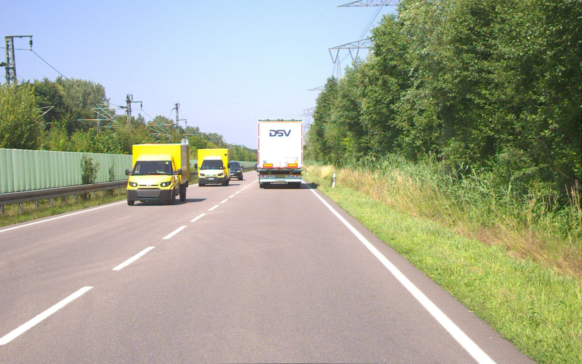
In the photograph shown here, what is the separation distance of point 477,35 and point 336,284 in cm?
1885

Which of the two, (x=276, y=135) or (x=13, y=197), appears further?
(x=276, y=135)

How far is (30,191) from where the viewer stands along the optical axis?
99.6ft

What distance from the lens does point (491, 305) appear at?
1052 cm

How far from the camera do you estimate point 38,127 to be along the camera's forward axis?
40998 millimetres

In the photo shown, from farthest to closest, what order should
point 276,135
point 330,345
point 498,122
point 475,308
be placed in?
1. point 276,135
2. point 498,122
3. point 475,308
4. point 330,345

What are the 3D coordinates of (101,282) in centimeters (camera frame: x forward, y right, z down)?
(1320, -239, 132)

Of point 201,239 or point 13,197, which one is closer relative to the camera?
point 201,239

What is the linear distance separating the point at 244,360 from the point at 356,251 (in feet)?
31.8

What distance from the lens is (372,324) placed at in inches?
383

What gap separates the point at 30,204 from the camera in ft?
99.4

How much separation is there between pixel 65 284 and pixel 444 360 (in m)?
6.20

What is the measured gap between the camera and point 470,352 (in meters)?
8.35

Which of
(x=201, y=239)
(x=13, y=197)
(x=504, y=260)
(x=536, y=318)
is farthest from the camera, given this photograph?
(x=13, y=197)

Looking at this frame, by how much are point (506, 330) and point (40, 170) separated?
79.2ft

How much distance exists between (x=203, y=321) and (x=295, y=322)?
0.88 meters

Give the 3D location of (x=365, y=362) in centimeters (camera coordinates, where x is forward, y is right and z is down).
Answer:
(795, 58, 140)

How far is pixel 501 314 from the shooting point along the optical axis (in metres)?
10.2

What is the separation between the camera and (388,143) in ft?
194

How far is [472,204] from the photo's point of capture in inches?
1126

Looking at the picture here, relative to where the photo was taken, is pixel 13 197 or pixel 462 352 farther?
pixel 13 197

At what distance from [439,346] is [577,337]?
112 cm

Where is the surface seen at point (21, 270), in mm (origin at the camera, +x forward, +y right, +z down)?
(14580, -3762, 1285)
